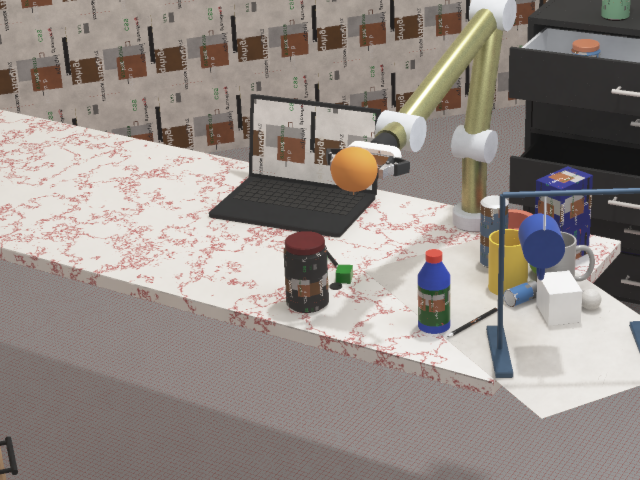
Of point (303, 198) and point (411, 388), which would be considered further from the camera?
point (411, 388)

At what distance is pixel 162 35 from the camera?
4.930 m

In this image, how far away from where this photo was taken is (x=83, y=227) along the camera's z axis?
2979 mm

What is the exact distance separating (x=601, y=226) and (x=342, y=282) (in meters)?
1.480

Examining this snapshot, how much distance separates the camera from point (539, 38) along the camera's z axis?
12.625 feet

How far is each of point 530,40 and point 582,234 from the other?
3.874 ft

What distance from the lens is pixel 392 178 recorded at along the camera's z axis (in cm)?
489.7

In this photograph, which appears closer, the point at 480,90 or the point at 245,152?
the point at 480,90

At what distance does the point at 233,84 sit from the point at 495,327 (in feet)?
8.972

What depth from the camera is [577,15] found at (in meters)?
3.838

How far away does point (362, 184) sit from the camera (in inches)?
94.48

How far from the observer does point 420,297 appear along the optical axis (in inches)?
98.88

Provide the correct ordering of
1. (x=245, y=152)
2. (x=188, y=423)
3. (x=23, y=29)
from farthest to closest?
(x=245, y=152) → (x=23, y=29) → (x=188, y=423)

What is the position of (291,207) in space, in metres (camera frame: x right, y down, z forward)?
(-0.060, -0.068, 3.000)

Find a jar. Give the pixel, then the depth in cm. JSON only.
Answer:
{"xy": [306, 272], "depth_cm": 257.1}

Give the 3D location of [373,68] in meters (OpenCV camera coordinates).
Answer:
(0.196, -0.628, 5.220)

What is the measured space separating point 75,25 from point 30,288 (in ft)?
3.384

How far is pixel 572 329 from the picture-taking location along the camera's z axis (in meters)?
2.523
